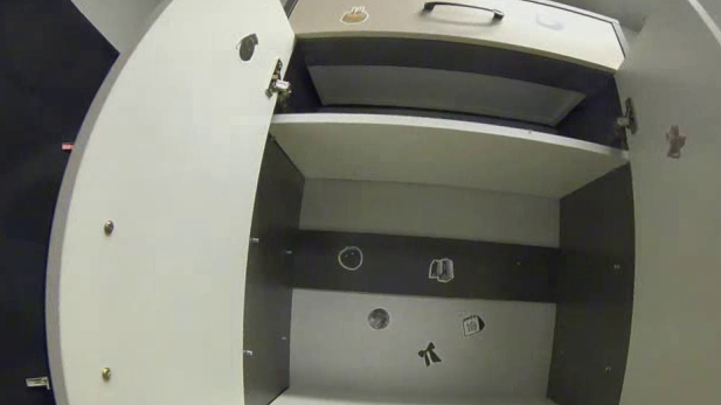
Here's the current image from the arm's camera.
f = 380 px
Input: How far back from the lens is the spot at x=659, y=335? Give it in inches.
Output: About 11.3 in.
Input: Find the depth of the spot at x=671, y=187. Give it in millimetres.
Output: About 315 mm.
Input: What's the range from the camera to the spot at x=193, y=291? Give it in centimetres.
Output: About 29.9 cm.
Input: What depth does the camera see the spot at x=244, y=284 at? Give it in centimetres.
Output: About 40.1 cm.
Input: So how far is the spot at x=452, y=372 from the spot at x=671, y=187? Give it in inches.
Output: About 20.1 in.
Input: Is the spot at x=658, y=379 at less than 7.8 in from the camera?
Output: No.
